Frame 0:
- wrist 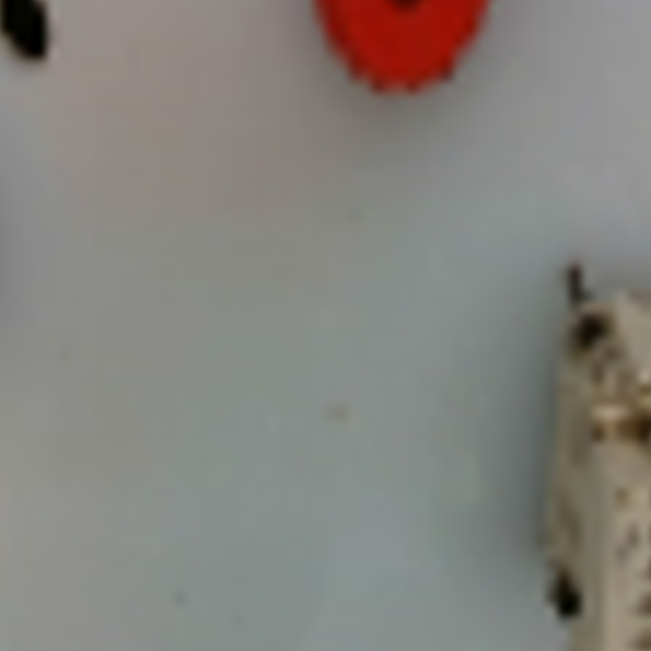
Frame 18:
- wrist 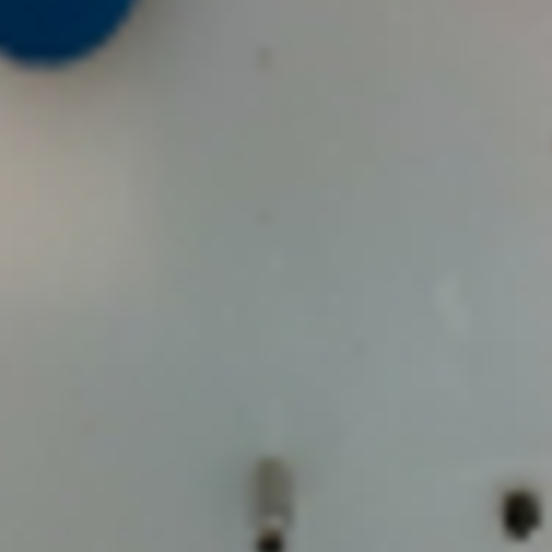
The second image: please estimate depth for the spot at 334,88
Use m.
0.322 meters.
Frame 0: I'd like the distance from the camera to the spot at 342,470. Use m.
0.318 meters.
